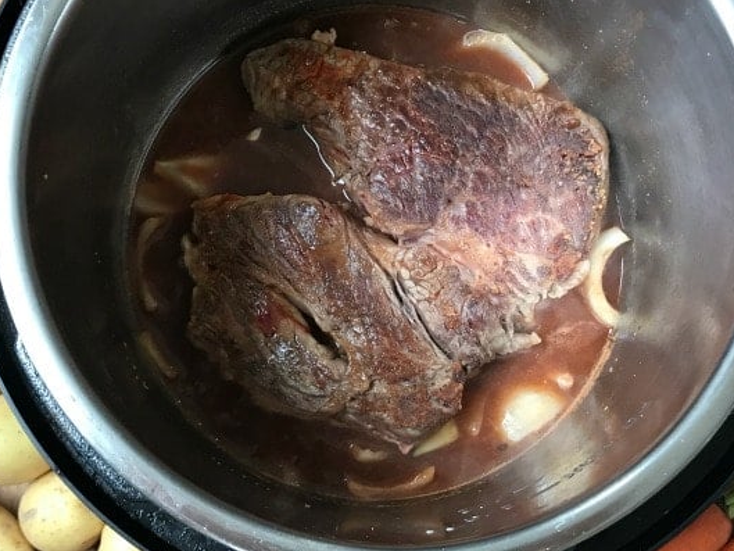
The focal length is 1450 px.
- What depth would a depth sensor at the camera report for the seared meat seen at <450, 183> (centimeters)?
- 66.0 centimeters
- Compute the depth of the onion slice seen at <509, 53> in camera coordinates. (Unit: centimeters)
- 69.0 centimeters
